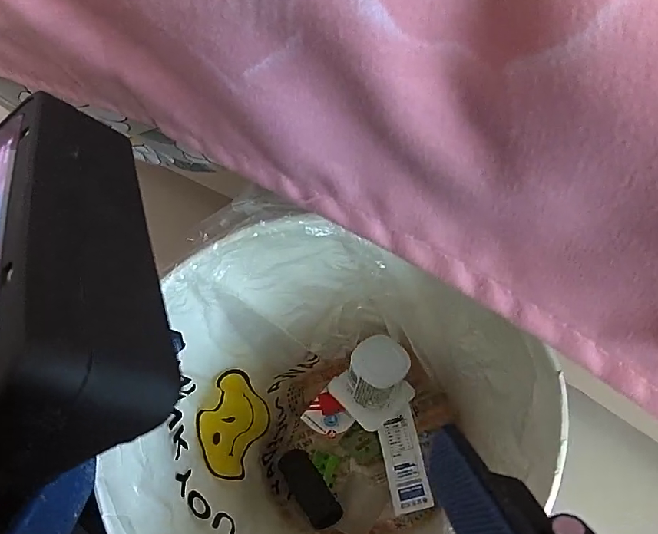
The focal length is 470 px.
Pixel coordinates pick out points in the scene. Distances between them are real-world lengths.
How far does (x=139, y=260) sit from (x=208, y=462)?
11.98 inches

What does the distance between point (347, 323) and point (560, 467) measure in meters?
0.21

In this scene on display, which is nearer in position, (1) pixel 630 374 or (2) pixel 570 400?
(1) pixel 630 374

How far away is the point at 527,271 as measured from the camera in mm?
102

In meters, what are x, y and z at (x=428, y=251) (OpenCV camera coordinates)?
(0.025, -0.004, 0.118)

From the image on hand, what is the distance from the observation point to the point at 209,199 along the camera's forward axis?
0.62 meters

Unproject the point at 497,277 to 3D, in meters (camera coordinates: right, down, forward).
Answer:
(0.042, 0.002, 0.111)

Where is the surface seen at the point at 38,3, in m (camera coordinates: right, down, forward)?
(-0.083, -0.083, 0.106)

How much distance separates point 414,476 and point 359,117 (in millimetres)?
388

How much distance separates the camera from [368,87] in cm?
8.5

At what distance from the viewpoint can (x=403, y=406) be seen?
16.90 inches

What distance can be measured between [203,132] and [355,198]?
0.170ft

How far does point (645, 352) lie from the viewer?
0.299ft

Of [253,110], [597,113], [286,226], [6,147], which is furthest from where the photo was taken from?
[286,226]

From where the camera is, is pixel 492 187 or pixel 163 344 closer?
pixel 163 344

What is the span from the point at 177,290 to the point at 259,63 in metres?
0.19

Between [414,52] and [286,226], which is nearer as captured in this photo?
[414,52]

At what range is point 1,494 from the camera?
0.200 feet

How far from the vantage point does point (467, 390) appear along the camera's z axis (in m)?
0.35

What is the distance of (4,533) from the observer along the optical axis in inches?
2.33

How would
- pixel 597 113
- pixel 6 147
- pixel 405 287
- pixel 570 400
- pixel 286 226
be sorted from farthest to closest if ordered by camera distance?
pixel 570 400, pixel 405 287, pixel 286 226, pixel 6 147, pixel 597 113

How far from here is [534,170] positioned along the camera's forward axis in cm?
7.7

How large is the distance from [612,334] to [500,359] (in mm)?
172
